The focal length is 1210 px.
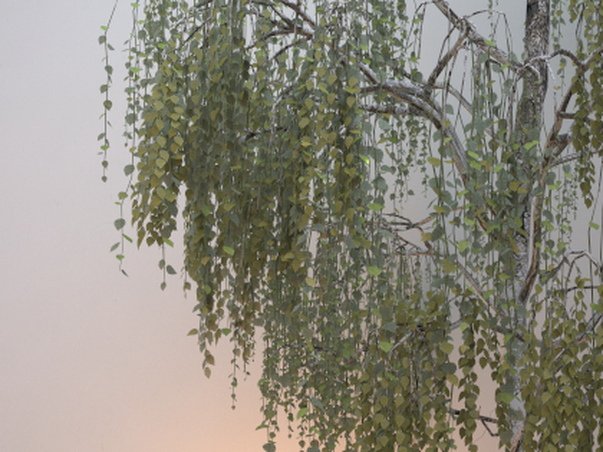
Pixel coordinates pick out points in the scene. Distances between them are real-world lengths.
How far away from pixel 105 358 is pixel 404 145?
1.25m

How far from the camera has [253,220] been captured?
2699 millimetres

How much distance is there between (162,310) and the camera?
428 cm

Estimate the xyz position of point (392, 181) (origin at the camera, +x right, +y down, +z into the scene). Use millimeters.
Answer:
(293, -145, 4100)

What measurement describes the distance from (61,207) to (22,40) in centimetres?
66

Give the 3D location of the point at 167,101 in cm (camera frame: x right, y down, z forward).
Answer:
(-29, -26, 275)

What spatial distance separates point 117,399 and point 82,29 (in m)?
1.36

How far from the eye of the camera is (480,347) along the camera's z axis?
2471mm

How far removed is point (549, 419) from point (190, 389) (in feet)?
7.04

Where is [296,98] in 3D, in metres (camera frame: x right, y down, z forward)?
(-0.02, -0.25, 2.56)

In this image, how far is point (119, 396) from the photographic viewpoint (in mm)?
4247

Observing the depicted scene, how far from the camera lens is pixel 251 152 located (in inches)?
117

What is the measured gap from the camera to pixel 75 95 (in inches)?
182

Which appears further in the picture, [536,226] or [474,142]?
[536,226]

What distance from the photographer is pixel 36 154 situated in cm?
461

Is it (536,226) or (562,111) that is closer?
(562,111)

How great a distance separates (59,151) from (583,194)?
2454 mm

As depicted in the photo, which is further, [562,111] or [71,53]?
[71,53]

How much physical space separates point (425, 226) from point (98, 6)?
151cm

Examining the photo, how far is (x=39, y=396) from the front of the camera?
14.3 ft

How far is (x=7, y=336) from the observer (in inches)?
176

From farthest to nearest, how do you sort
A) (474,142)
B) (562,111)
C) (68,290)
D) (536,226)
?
1. (68,290)
2. (536,226)
3. (562,111)
4. (474,142)

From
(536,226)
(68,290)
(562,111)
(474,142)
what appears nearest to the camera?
(474,142)
